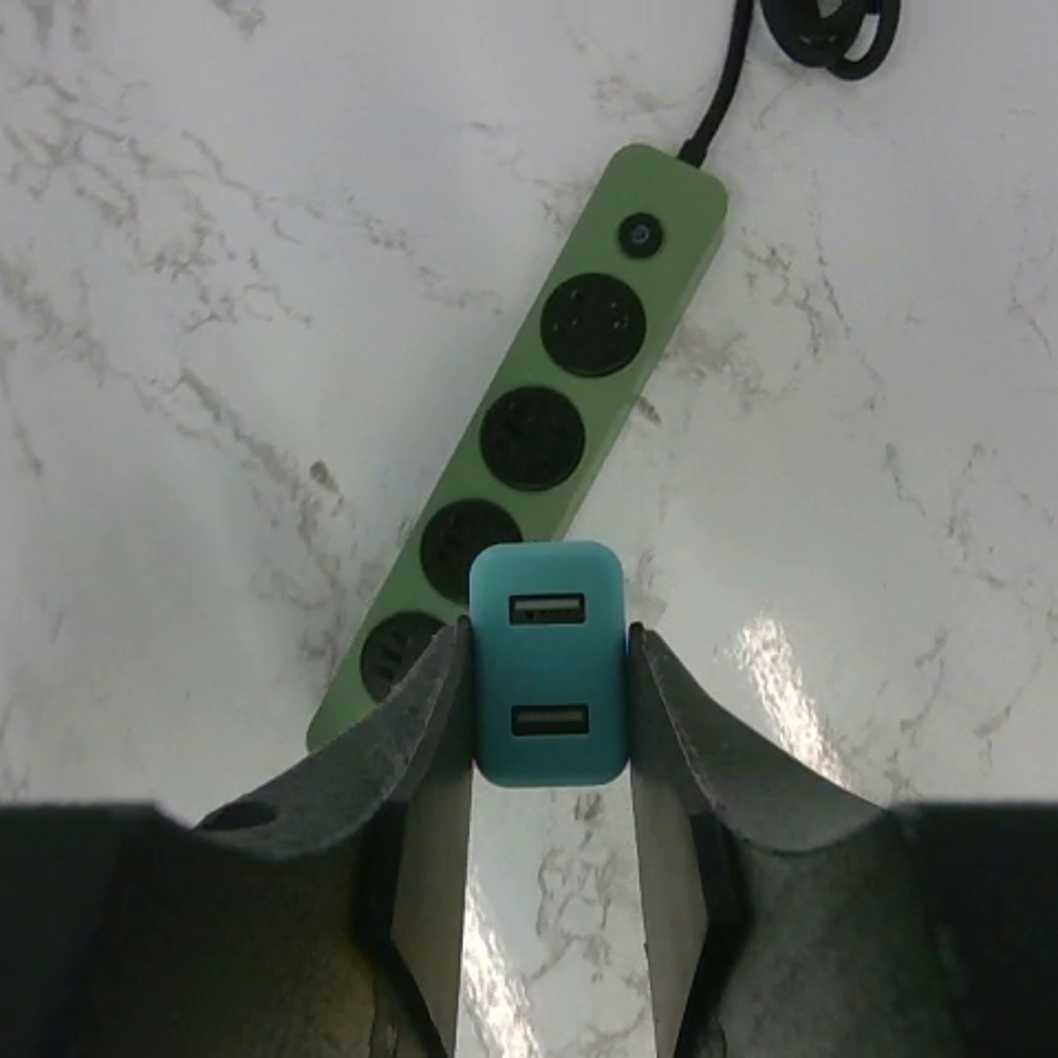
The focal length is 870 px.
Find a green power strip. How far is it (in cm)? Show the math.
Location: (644, 241)
Endpoints: (464, 436), (580, 499)
Span in the image = √((580 - 464)² + (499 - 436)²) = 132 px
Actual span ≈ 4.7 cm
Distance from the camera = focal length × actual span / span in the image = 870 × 4.7 / 132 = 31.0 cm
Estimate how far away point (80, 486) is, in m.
0.347
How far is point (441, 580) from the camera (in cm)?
30.2
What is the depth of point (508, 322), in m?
0.333
